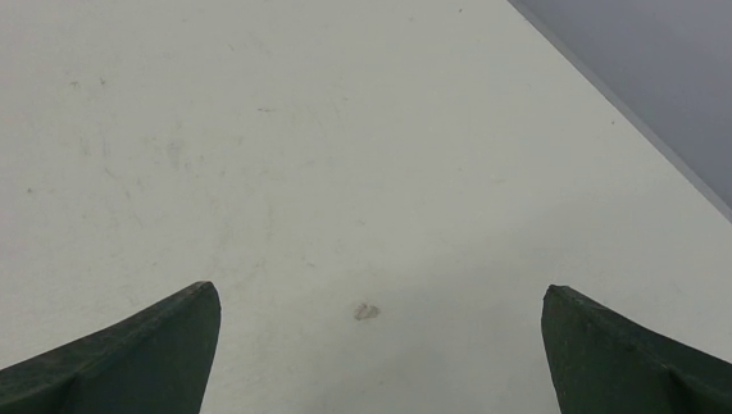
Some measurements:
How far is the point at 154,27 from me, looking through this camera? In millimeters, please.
The range from the camera to the point at 154,27 is 376 millimeters.
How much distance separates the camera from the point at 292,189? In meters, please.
The point at 292,189 has a depth from the camera of 0.294 meters.
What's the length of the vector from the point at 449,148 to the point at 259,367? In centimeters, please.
The distance separating the point at 449,148 and the point at 259,367 is roughly 15.1 centimeters.
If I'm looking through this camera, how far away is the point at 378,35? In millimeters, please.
Looking through the camera, the point at 378,35 is about 363 millimeters away.
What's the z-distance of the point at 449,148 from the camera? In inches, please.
The point at 449,148 has a depth from the camera of 12.0 inches.
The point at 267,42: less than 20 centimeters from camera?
No.
